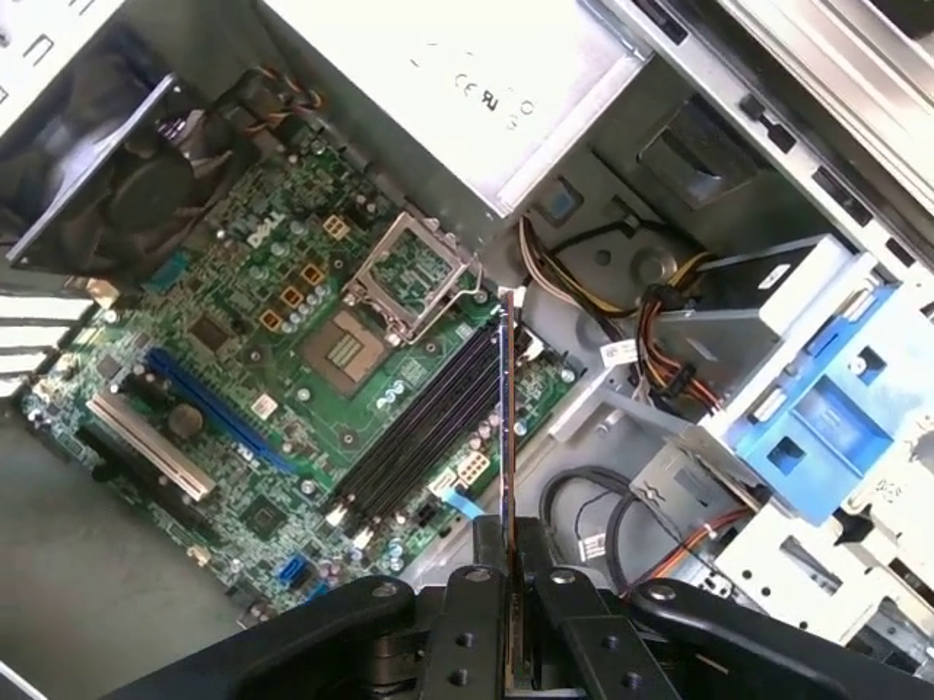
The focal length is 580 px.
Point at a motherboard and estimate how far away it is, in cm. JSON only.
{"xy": [286, 404], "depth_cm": 34.9}
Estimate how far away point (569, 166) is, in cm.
35.7
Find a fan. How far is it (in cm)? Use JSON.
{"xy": [114, 166], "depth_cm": 21.2}
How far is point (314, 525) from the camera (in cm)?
35.4
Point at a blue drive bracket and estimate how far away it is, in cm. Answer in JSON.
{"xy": [861, 378], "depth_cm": 20.8}
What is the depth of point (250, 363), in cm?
34.7
